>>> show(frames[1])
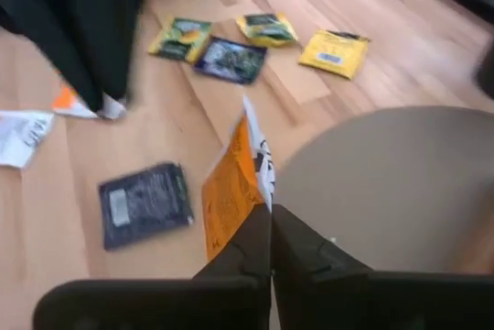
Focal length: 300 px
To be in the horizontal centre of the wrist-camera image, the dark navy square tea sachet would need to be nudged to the right.
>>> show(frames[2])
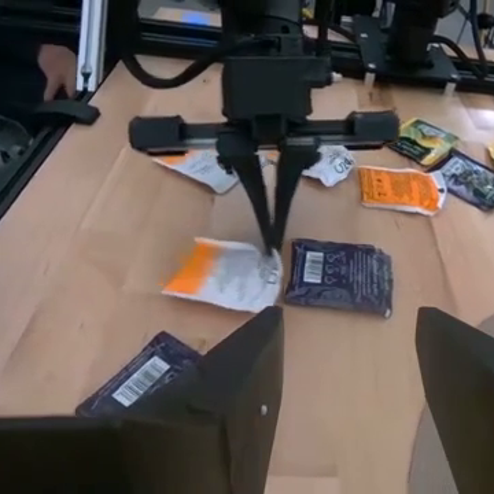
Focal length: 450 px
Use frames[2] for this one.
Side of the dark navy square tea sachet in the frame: right.
